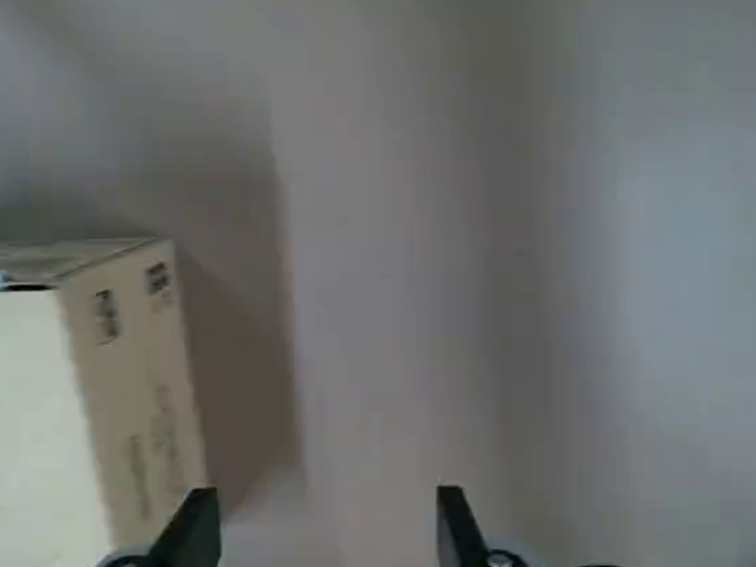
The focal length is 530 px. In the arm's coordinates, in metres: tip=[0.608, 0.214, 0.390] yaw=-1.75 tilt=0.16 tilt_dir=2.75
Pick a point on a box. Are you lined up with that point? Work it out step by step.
Box: at (62, 449)
Where the gripper would land: (366, 266)
Error right in the image: about -0.216 m
Error up in the image: about -0.099 m
Image right, in the arm's axes = (cos(yaw), sin(yaw)) = (cos(-1.75), sin(-1.75)) = (-0.178, -0.984)
Image up, in the arm's axes = (-sin(yaw), cos(yaw)) = (0.984, -0.178)
Move = error right * image right + error up * image up = -0.216 * (-0.178, -0.984) + (-0.099) * (0.984, -0.178) = (-0.059, 0.230) m
New position = tip + move = (0.608, 0.214) + (-0.059, 0.230) = (0.549, 0.444) m
Distance to move = sqrt((-0.059)^2 + 0.230^2) = 0.237 m
Lined up (within 0.02 m)? 0.237 >= 0.02, so no
